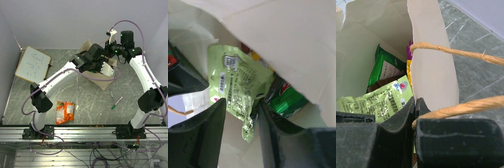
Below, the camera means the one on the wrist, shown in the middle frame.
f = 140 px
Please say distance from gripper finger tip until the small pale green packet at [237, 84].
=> 2.4 centimetres
